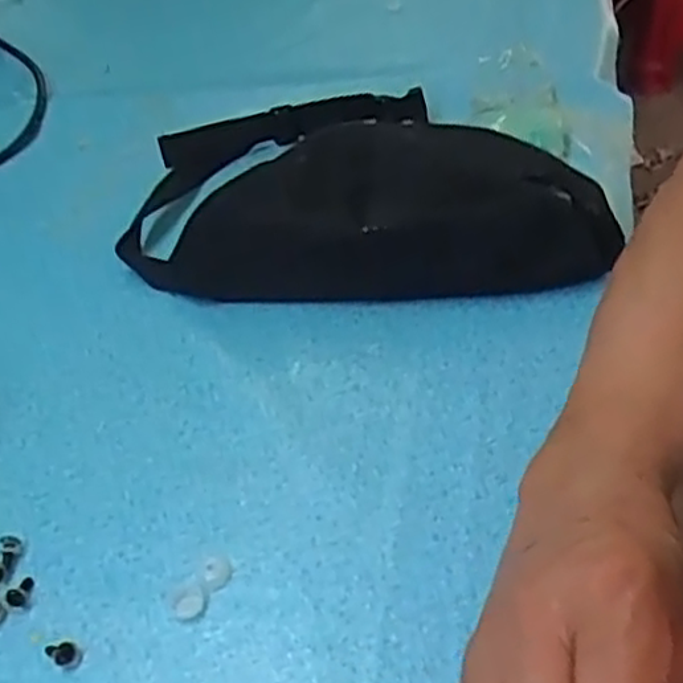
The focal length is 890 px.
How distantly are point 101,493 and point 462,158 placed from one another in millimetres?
282

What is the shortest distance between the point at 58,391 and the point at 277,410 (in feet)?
0.454

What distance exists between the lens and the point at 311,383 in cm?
51.8

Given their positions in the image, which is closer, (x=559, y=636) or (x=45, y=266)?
(x=559, y=636)

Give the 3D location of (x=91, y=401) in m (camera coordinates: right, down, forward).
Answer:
(-0.147, 0.035, 0.532)

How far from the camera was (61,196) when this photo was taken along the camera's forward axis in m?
0.685

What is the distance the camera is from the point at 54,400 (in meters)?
0.538

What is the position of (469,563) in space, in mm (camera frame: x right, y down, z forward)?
(61, 105, 422)

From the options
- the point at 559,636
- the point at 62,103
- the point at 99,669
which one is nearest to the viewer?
the point at 559,636

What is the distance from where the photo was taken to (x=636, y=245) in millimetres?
434

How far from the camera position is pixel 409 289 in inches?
21.77

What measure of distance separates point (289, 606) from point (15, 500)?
17.0 cm

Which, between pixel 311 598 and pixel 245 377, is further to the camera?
pixel 245 377

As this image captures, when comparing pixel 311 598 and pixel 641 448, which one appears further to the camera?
pixel 311 598

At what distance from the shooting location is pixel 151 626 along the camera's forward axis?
1.401 ft

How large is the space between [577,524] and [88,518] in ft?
0.955

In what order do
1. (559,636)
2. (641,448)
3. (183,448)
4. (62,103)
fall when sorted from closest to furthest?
(559,636) < (641,448) < (183,448) < (62,103)

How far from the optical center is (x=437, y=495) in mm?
451

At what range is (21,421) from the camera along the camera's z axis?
529mm

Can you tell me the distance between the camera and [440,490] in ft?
1.486

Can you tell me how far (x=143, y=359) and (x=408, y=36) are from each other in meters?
1.113

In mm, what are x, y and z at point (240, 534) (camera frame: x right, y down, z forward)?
(-51, 97, 454)

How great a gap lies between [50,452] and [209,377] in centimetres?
9.7
